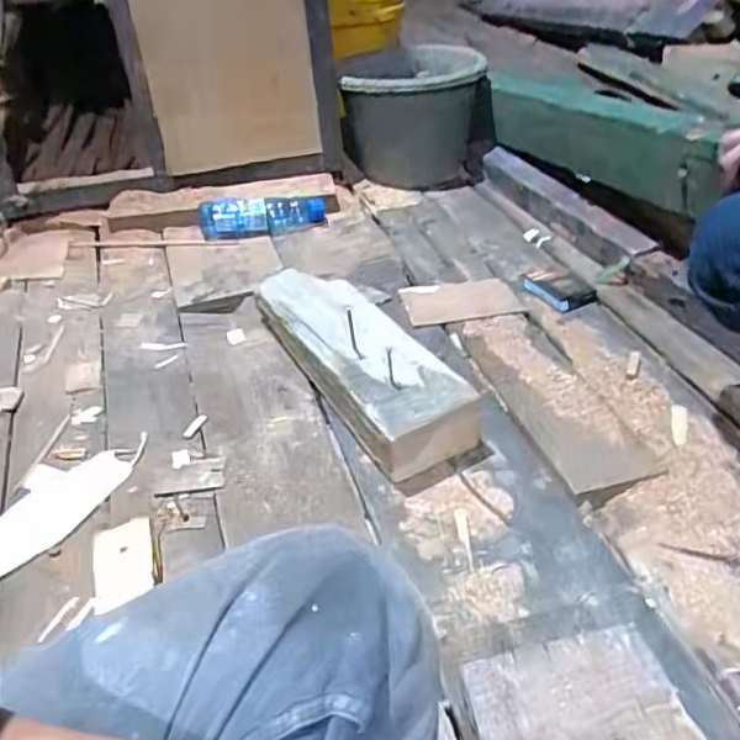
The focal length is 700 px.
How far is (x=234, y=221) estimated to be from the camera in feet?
4.09

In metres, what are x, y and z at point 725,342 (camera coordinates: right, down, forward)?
(0.421, -0.033, 0.824)

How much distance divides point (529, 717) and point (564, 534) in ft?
0.80

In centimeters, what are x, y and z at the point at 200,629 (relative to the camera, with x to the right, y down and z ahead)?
(-8.1, 12.4, 33.3)

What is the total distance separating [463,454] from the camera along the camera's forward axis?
74.2 centimetres

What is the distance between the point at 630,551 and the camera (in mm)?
641

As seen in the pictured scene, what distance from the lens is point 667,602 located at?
59.2 centimetres

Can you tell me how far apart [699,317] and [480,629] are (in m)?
0.51

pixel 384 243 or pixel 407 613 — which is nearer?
pixel 407 613

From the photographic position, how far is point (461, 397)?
72.0 centimetres

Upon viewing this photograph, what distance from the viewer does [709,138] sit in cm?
80.3

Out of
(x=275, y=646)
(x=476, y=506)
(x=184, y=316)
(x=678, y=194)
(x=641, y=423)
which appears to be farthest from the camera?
(x=184, y=316)

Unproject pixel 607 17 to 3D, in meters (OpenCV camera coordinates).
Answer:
(0.511, -0.757, 1.498)

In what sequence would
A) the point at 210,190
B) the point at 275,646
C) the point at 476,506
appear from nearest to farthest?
the point at 275,646, the point at 476,506, the point at 210,190

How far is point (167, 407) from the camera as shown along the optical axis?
0.87m

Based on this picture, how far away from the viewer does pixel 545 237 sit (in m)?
1.12

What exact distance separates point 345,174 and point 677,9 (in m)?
0.79

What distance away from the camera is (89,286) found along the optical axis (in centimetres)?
117.0

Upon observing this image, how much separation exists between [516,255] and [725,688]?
0.73 m

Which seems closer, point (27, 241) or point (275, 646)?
point (275, 646)

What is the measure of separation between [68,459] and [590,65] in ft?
4.55

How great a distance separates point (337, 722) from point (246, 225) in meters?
1.07

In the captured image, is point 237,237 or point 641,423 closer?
point 641,423
